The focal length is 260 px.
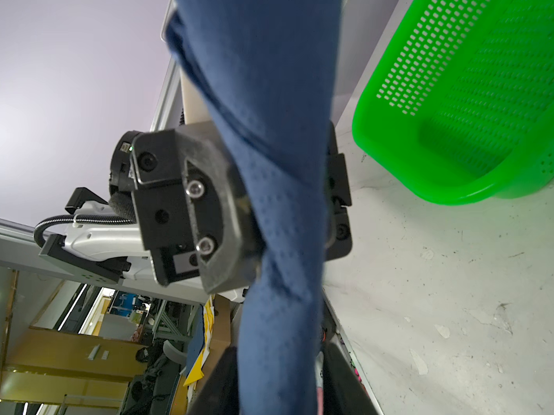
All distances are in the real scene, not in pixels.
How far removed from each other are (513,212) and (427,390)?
19.8cm

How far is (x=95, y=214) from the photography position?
0.338 metres

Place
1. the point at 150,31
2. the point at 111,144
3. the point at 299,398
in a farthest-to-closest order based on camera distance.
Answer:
the point at 111,144 → the point at 150,31 → the point at 299,398

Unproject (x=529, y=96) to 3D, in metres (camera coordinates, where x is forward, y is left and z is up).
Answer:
(0.283, -0.271, 0.112)

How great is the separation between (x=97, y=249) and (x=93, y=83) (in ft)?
1.384

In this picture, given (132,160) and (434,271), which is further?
(434,271)

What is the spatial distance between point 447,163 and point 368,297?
8.26 inches

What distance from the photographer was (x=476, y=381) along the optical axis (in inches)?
9.91

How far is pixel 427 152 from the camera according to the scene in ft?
1.235

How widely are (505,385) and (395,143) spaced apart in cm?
28.4

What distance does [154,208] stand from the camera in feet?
0.403

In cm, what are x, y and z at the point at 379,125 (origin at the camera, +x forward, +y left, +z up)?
(40.2, -15.5, 11.6)

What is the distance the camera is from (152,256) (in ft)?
0.417

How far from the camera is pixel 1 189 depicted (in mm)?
622

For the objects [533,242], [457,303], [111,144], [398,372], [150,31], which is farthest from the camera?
[111,144]

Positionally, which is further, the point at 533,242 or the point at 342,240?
the point at 533,242

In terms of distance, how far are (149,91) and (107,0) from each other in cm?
16.4

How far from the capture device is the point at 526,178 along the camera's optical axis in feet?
0.752

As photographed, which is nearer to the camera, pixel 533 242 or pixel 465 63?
pixel 533 242

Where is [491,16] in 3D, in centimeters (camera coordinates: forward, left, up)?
(35.0, -28.6, 23.9)

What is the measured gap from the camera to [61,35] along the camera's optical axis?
528 mm

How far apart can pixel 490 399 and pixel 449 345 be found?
1.99 inches

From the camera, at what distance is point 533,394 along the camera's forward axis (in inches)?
8.48
